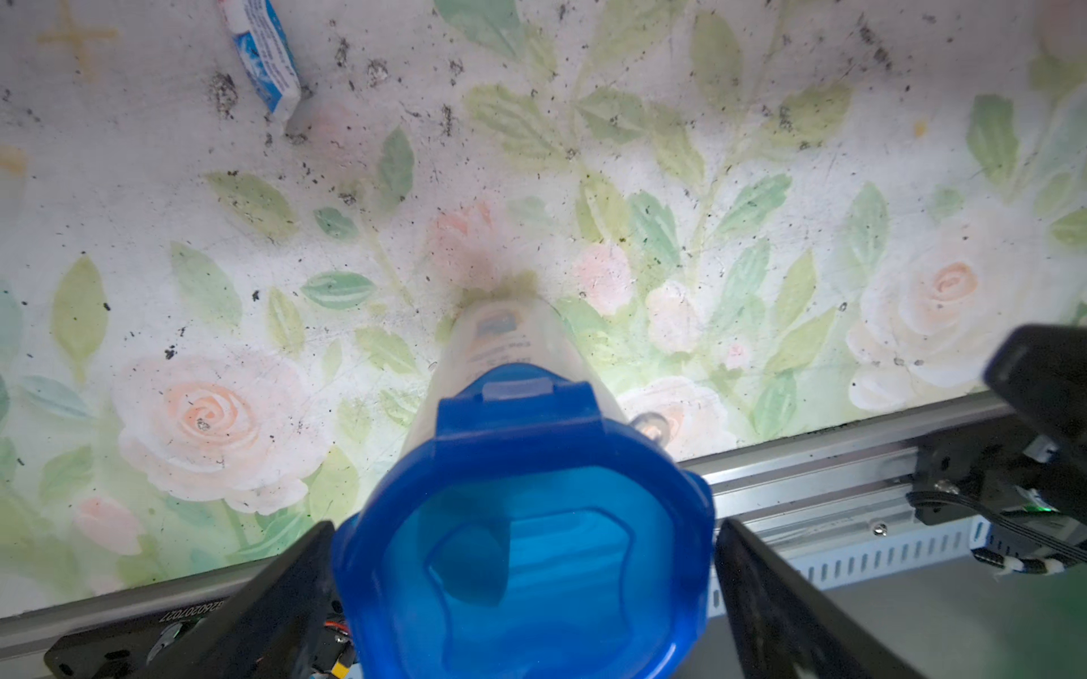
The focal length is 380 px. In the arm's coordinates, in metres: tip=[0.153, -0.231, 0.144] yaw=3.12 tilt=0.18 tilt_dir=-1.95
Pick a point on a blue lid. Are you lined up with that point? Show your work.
Blue lid: pixel (575, 553)
Where the gripper would land: (532, 544)
Error right in the image ≈ 0.009 m
Error up in the image ≈ 0.008 m, ignoring height (the point only appears below the landing spot because of the viewpoint)
Image right, in the arm's axes = (cos(yaw), sin(yaw)) = (cos(3.12), sin(3.12)) = (-1.000, 0.022)
Image up, in the arm's axes = (-sin(yaw), cos(yaw)) = (-0.022, -1.000)
Move = error right · image right + error up · image up = 0.009 · (-1.000, 0.022) + 0.008 · (-0.022, -1.000) = (-0.009, -0.008) m
New position = tip + move = (0.153, -0.231) + (-0.009, -0.008) = (0.144, -0.239) m
Distance to move = √((-0.009)² + (-0.008)²) = 0.012 m
Lined up (within 0.02 m)? 0.012 < 0.02, so yes
